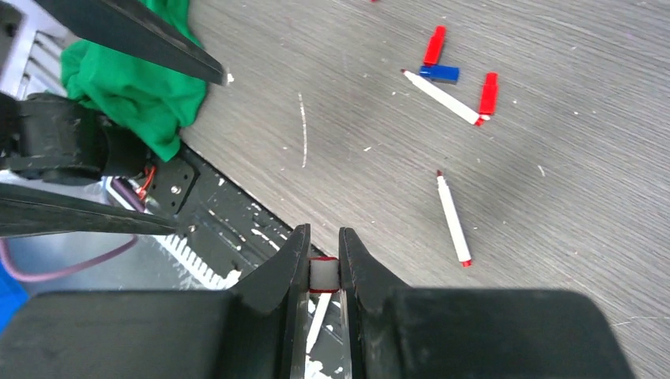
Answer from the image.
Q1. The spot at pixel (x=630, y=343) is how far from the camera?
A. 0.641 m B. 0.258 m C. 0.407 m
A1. B.

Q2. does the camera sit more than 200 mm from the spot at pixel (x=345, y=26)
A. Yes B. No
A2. A.

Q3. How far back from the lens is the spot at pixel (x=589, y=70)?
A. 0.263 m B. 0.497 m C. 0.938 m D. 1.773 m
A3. A.

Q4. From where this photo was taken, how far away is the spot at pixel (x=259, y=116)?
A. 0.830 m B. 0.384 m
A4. B.

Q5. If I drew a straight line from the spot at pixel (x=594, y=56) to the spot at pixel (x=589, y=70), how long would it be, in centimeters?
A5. 1.1 cm

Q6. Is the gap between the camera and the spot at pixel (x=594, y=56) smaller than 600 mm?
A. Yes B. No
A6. A.

